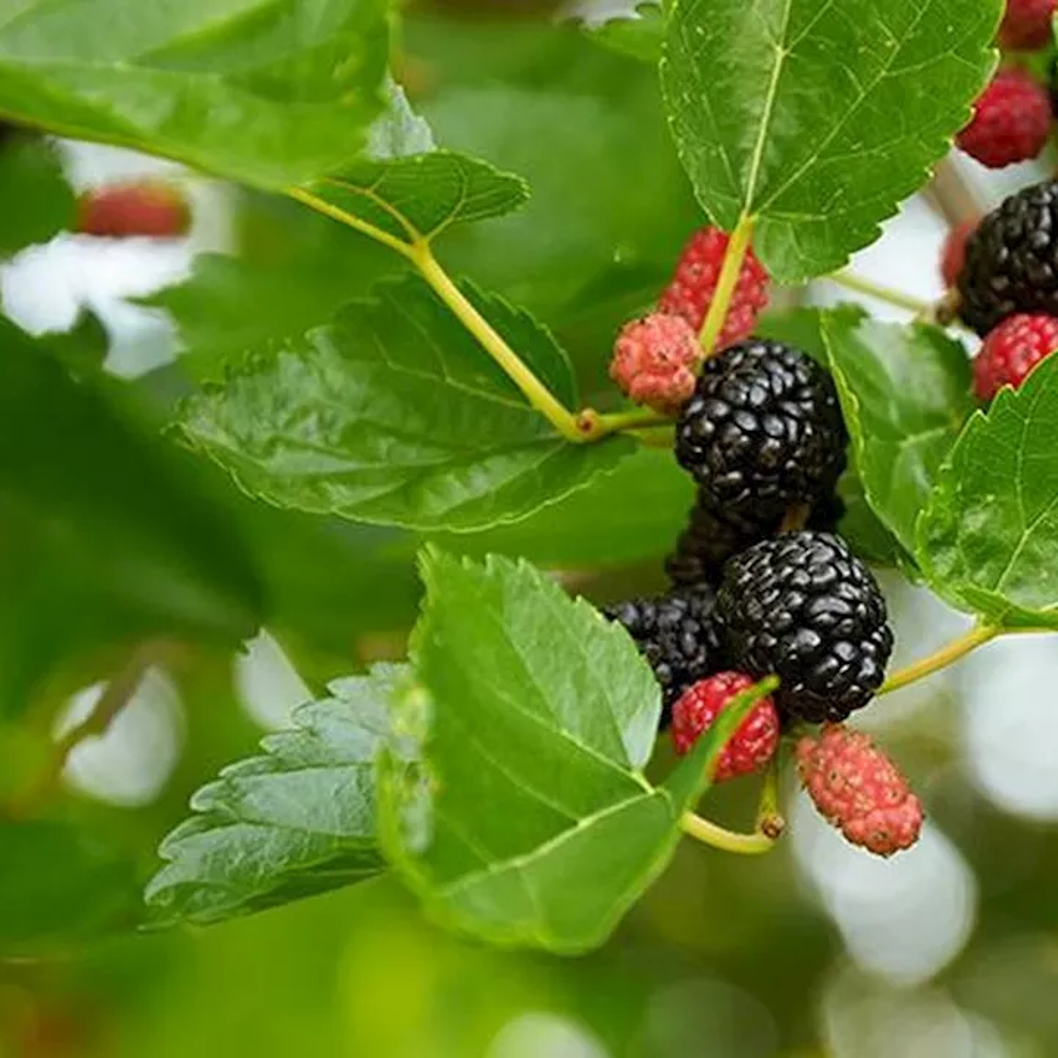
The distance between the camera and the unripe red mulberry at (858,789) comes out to thirteen inches.
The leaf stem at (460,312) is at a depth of fourteen inches.
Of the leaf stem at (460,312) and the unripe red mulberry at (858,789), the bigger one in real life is the leaf stem.
